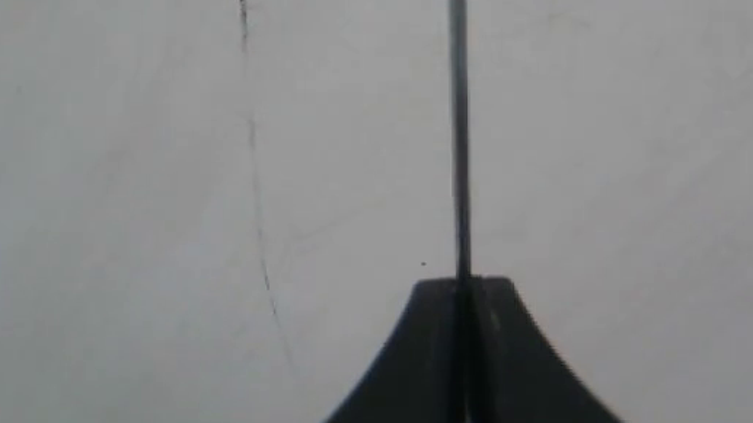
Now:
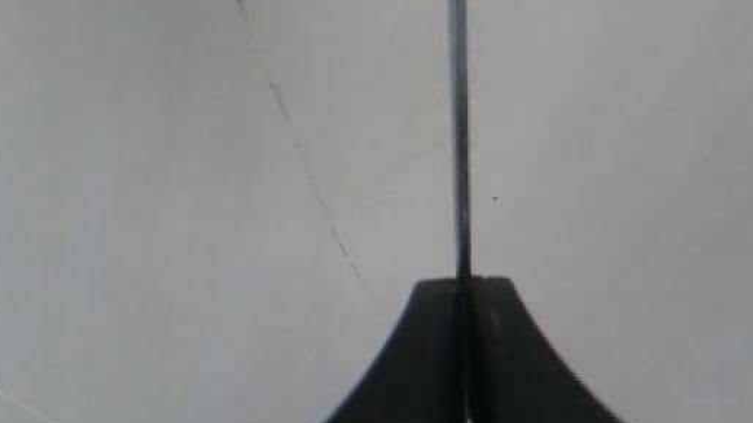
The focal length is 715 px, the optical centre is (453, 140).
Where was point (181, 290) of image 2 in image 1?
[90, 297]
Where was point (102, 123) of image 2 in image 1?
[69, 118]
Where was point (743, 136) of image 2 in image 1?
[647, 255]
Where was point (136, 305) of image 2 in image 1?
[36, 303]
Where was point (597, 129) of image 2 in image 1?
[530, 223]
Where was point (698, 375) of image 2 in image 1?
out of view
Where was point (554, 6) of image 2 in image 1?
[518, 112]
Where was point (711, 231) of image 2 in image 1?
[605, 332]
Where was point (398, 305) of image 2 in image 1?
[307, 350]
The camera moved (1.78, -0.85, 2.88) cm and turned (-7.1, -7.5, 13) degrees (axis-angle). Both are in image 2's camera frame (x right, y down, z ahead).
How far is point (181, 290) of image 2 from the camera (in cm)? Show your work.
Same point in image 1: (90, 297)
Lens distortion: small
With the camera's turn undone = (90, 297) rotated by (7.1, 7.5, -13) degrees = (238, 262)
Parallax in x = 238 - 181 = 57 px
Pixels from centre = 238 - 453 = -215 px
Depth = (focal length × move right - pixels from centre × move ahead) / parallax = (715 × 1.78 - (-215) × 2.88) / 57 = (1272.7 - (-619.2)) / 57 = 1891.9 / 57 = 33.2 cm
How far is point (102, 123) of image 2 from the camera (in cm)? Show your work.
Same point in image 1: (69, 118)
Lens distortion: small
With the camera's turn undone = (69, 118) rotated by (7.1, 7.5, -13) degrees = (175, 106)
Parallax in x = 175 - 102 = 73 px
Pixels from centre = 175 - 453 = -278 px
Depth = (focal length × move right - pixels from centre × move ahead) / parallax = (715 × 1.78 - (-278) × 2.88) / 73 = (1272.7 - (-800.64)) / 73 = 2073.34 / 73 = 28.4 cm
